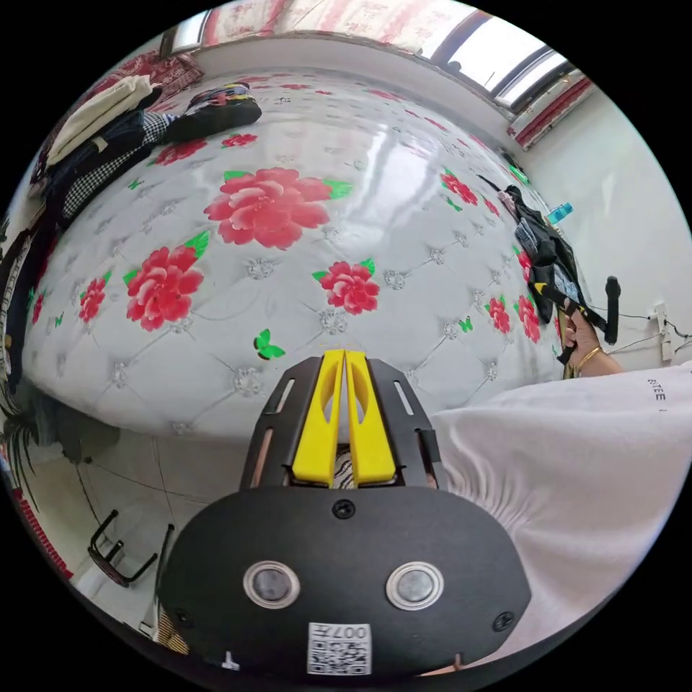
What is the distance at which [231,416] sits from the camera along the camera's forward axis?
0.656 ft

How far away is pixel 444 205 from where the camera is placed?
0.38 meters

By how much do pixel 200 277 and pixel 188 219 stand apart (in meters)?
0.12

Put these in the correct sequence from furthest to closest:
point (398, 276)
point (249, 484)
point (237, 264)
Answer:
point (398, 276) → point (237, 264) → point (249, 484)

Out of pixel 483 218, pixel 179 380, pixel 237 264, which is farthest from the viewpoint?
pixel 483 218

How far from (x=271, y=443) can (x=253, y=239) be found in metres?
0.28

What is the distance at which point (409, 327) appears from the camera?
27.9 centimetres

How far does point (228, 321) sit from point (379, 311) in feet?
0.64

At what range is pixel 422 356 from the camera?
0.910 feet

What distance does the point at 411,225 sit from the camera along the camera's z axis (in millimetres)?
325

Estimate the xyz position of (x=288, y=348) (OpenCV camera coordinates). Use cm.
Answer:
(-6.9, -0.3, 22.8)

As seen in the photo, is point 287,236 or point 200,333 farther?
point 287,236

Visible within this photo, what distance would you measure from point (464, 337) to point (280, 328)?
0.29 meters

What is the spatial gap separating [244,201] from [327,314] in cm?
23.8

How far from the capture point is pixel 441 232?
35.0 centimetres

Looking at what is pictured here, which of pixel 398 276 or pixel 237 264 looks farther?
pixel 398 276

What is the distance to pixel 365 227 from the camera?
293 millimetres

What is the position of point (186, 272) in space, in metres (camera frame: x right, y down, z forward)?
(-0.218, -0.105, 0.209)

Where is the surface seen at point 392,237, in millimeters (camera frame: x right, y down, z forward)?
(75, -190, 305)

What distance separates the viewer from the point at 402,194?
34.2 centimetres

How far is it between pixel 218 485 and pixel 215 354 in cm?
16.5

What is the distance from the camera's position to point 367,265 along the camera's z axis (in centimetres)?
28.0
